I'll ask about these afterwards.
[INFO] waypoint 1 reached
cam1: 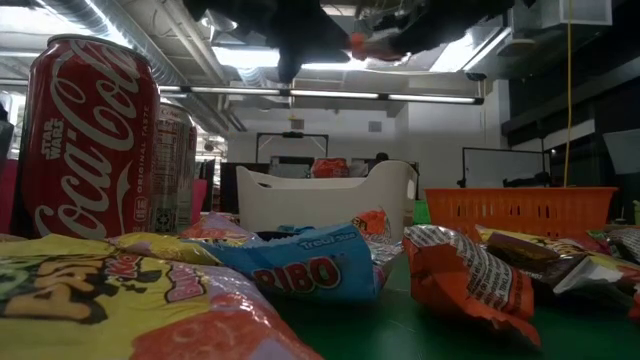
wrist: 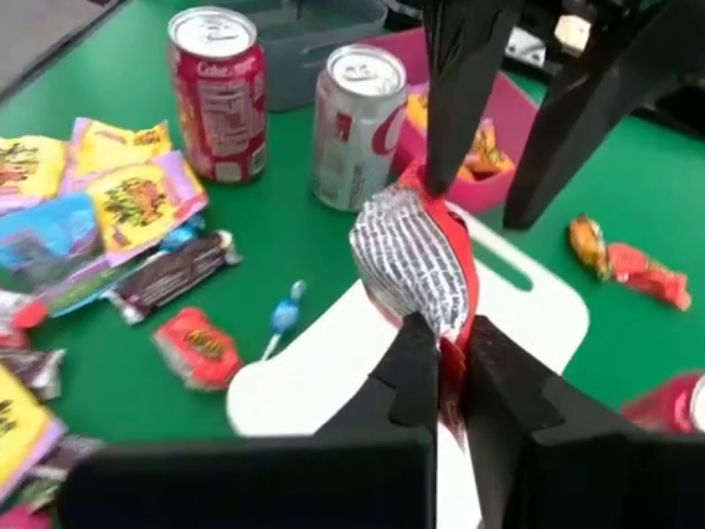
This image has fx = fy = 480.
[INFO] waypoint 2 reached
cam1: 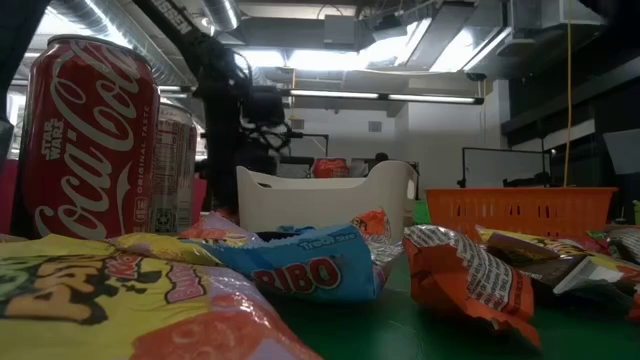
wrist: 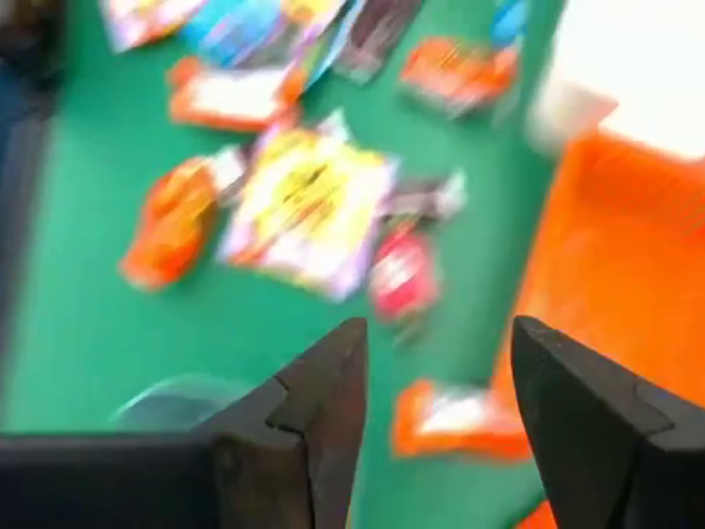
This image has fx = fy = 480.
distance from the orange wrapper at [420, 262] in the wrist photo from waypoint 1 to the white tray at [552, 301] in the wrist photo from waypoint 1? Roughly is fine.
23cm.

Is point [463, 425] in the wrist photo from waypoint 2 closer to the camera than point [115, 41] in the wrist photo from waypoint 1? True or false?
True.

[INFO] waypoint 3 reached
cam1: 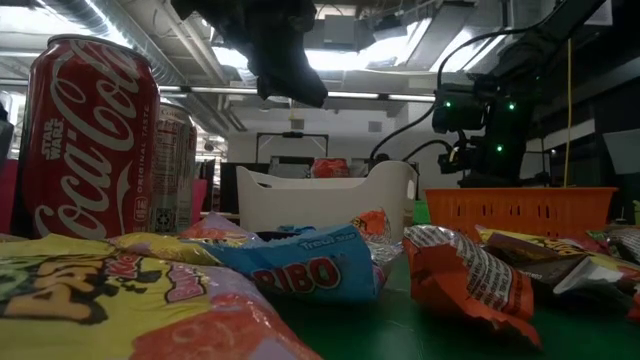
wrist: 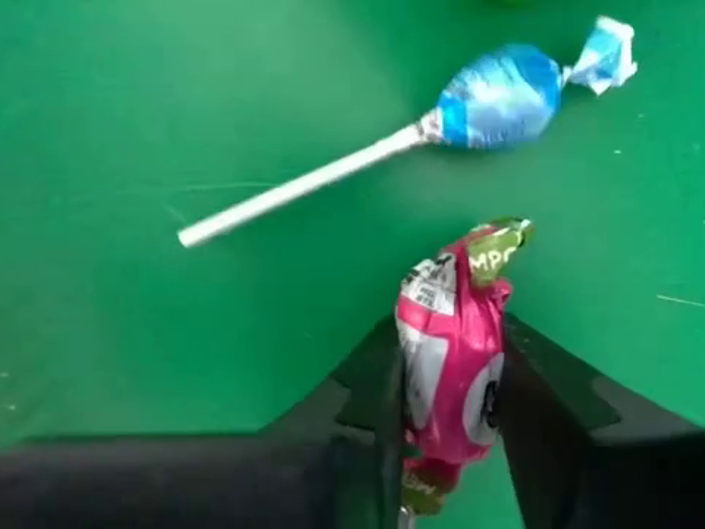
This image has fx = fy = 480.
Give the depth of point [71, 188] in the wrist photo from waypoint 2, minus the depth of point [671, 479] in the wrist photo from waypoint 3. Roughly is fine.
26cm.

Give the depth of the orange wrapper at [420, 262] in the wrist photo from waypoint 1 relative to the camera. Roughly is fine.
11cm.

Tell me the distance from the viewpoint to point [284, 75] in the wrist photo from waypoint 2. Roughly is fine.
30cm.

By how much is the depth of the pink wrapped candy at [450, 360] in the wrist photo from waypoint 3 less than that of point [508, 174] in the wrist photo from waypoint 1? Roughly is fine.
29cm.

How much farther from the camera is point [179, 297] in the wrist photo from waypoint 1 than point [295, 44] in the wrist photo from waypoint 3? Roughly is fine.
25cm.

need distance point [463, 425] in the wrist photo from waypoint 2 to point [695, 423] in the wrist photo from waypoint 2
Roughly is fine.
19cm.

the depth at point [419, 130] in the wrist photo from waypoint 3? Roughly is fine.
9cm.

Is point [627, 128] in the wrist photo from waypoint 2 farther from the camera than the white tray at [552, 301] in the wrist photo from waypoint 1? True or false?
False.

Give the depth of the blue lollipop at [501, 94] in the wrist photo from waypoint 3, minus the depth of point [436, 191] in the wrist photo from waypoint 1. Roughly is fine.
-5cm.

